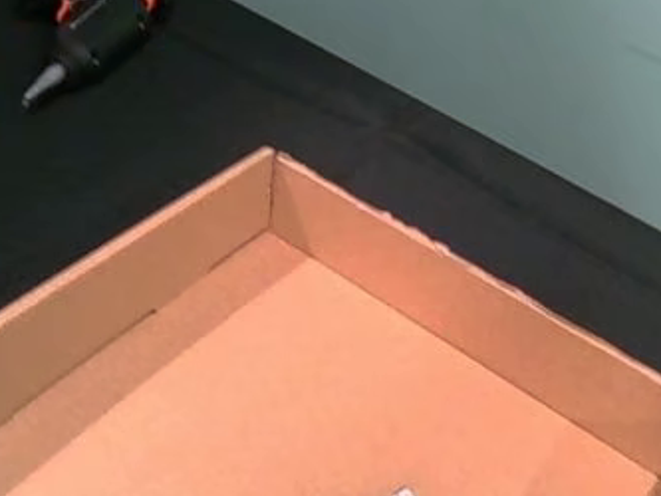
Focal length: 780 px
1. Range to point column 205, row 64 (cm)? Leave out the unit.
42.4
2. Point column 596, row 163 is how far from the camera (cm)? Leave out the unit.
68.5
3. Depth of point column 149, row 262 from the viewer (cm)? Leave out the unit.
27.8
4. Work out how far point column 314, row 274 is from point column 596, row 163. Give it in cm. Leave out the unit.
44.5
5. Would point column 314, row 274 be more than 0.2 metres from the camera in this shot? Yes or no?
Yes
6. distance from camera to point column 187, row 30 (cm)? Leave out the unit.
44.6
